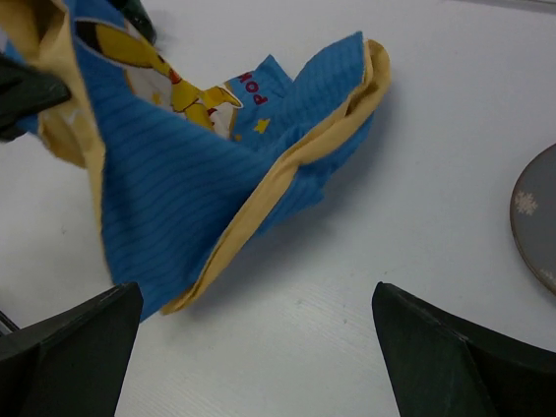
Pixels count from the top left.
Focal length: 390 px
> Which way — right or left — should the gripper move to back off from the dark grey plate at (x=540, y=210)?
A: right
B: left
B
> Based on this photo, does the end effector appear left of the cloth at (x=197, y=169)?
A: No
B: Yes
A
